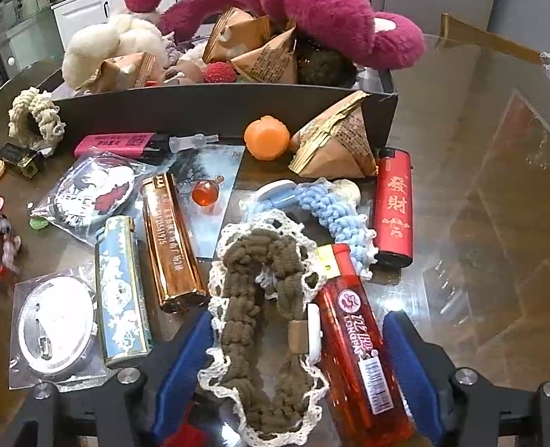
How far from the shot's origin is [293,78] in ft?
0.654

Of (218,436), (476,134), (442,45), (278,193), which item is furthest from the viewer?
(442,45)

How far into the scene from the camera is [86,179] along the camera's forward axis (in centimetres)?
17.4

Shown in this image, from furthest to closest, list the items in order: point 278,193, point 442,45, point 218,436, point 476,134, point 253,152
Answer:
1. point 442,45
2. point 476,134
3. point 253,152
4. point 278,193
5. point 218,436

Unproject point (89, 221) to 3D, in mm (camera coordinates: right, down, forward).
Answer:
(-105, -1, 157)

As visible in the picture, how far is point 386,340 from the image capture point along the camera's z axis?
9.9cm

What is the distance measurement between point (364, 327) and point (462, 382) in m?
0.044

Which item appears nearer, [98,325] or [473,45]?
[98,325]

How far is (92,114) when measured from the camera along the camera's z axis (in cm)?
19.7

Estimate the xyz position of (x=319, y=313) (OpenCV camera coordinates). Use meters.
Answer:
(0.015, 0.032, 0.109)

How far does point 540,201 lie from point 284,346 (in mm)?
199

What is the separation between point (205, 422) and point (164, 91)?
18.0cm

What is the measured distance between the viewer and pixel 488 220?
0.519 ft

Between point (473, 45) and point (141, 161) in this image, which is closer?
point (141, 161)

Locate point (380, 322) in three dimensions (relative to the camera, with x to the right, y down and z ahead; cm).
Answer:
(4.5, 4.3, 12.6)

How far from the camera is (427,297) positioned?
0.432ft

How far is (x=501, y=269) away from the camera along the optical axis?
0.137 m

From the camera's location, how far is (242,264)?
0.122 metres

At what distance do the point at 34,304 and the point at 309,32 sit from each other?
8.82 inches

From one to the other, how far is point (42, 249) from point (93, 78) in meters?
0.119

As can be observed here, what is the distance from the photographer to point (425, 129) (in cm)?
21.6

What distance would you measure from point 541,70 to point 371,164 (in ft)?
1.706

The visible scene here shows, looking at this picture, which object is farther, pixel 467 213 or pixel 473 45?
pixel 473 45
